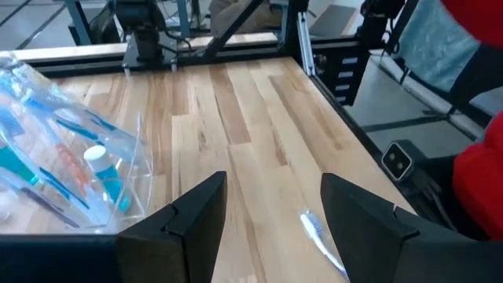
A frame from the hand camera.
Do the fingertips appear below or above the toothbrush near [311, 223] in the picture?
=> The fingertips appear above the toothbrush near [311, 223] in the picture.
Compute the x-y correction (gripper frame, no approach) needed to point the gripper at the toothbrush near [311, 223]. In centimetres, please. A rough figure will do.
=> To center the toothbrush near [311, 223] on the tool axis, the gripper moves 6 cm to the right and 15 cm down.
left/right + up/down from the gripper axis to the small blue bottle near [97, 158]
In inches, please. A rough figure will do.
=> The alignment correction needed for the small blue bottle near [97, 158] in gripper coordinates is 7 in to the left and 2 in down.
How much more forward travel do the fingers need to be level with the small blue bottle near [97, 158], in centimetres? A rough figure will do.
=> The small blue bottle near [97, 158] is 16 cm ahead.
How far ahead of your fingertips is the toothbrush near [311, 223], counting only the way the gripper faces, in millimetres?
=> About 170 mm, forward only.
